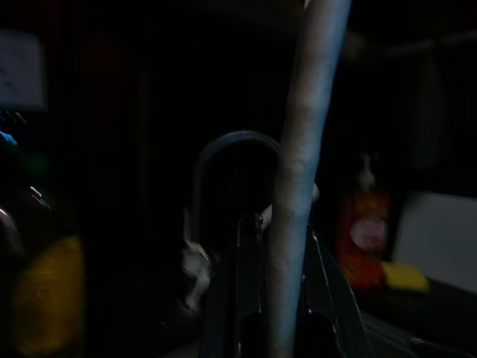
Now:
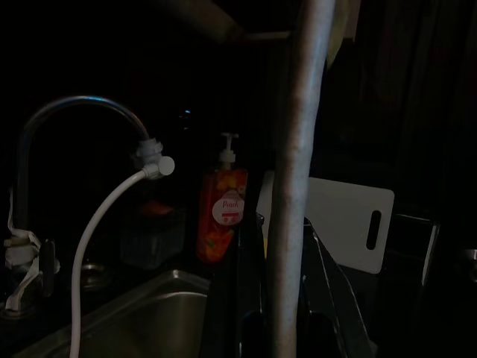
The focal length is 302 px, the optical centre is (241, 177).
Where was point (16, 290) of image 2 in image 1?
[191, 290]
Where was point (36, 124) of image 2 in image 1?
[205, 156]
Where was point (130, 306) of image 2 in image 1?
hidden
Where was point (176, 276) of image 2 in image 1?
hidden
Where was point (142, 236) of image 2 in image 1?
hidden
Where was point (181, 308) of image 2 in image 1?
hidden
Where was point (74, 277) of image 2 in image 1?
hidden
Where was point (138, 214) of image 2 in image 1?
hidden
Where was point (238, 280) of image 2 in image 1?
on the gripper
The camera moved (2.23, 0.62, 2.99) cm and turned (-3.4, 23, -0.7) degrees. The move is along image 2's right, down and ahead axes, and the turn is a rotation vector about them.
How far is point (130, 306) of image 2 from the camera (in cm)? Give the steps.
Same point in image 1: hidden, so can't triangulate
Depth ≈ 49.5 cm
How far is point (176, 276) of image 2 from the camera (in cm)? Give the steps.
Same point in image 1: hidden, so can't triangulate
Depth ≈ 59.2 cm
